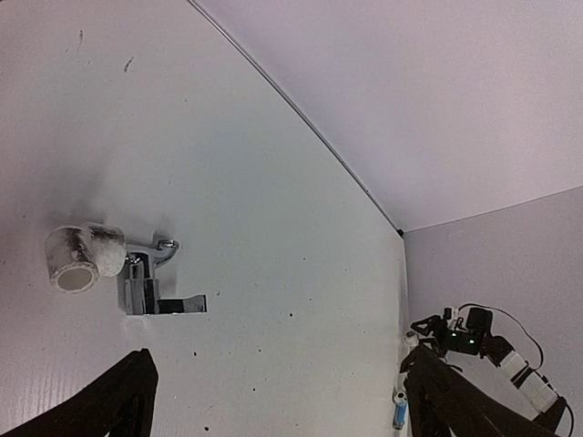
1. Of two statements, 'the stubby white cylinder fitting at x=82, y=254 is left of the centre' and 'the stubby white cylinder fitting is right of the centre', which is false, the second or the first?
the second
2. In which direction, left or right, would the stubby white cylinder fitting travel across the frame if it were taken away from the middle?
left
